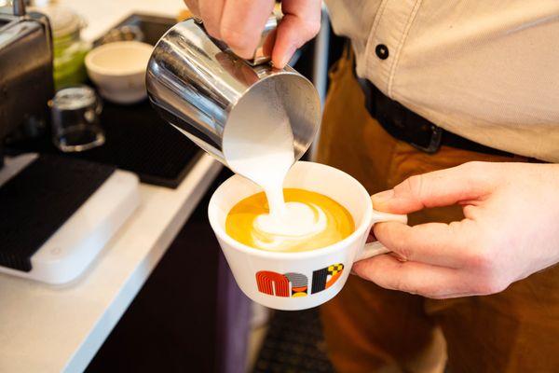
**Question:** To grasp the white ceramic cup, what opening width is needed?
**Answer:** 0.109 meters

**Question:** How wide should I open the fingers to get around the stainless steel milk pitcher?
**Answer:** 0.077 meters

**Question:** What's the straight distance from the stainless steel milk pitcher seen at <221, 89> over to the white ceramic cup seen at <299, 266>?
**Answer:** 0.111 meters

